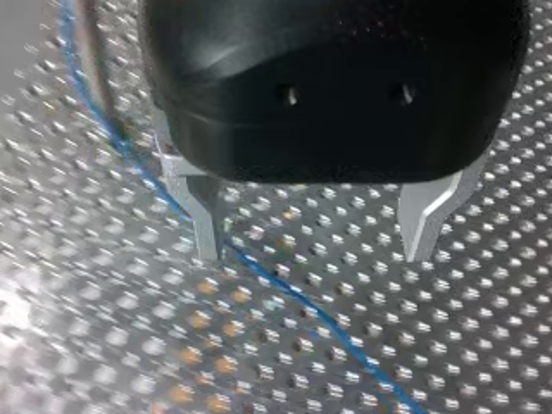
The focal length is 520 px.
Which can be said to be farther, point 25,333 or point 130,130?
point 130,130

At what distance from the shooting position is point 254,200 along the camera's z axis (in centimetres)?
32.9

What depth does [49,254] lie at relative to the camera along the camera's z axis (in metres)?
0.292

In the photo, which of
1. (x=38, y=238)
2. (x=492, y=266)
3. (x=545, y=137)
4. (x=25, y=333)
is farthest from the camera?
(x=545, y=137)

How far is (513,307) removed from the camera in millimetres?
334

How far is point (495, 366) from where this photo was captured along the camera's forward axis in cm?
31.6

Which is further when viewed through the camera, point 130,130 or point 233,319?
point 130,130

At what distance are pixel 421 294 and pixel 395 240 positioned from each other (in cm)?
3.7

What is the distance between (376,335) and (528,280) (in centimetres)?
11.5

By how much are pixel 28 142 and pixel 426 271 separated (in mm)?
257

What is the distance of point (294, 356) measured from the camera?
29.5cm

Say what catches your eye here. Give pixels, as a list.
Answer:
- cable [292,292]

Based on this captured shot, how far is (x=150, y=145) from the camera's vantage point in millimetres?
330

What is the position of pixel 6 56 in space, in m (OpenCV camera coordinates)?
(-0.170, -0.095, 0.335)

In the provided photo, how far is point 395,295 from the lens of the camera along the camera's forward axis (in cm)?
32.2

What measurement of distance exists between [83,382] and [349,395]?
0.471 ft

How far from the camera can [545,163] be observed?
0.388m

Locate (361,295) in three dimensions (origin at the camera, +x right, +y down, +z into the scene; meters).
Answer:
(0.052, 0.054, 0.318)
